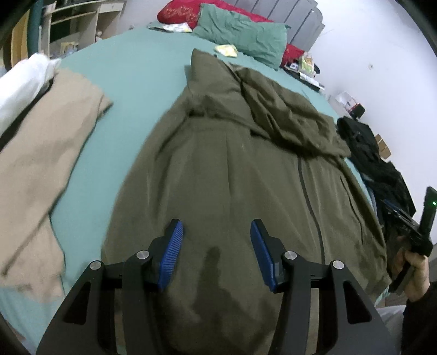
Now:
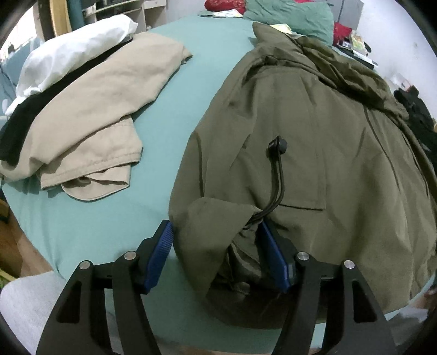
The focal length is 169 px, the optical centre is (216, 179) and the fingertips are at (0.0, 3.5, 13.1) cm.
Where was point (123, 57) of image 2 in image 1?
[31, 135]
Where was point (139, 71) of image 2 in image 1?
[48, 153]
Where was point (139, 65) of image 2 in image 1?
[47, 144]
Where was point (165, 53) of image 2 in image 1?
[77, 116]
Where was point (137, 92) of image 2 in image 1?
[47, 183]
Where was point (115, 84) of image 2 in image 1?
[26, 180]
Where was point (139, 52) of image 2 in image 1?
[49, 121]
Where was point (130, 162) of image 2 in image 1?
[58, 273]
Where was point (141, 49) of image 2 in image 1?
[52, 114]
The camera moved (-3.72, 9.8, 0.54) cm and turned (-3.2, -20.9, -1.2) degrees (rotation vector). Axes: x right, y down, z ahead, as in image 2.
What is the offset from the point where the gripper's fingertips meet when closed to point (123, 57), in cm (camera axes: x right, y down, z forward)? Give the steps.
Same point in image 1: (31, 135)
Lens distortion: too large to triangulate
Depth by eye: about 15.8 cm
Right of the camera: about -12.6 cm
Down from the camera: about -16.5 cm
From the fingertips = (right, down, depth) - fingertips = (-12.6, -16.5, 15.8) - (0.0, 3.5, 13.1) = (-12.6, -20.0, 2.7) cm
Between the fingers? no
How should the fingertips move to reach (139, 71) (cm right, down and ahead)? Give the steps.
Same point in image 1: (48, 153)
Lens distortion: too large to triangulate
Depth by eye: about 16.9 cm
Right of the camera: about -9.9 cm
Down from the camera: about -13.9 cm
From the fingertips = (right, down, depth) - fingertips = (-9.9, -13.9, 16.9) - (0.0, 3.5, 13.1) = (-9.9, -17.4, 3.8) cm
Between the fingers? no
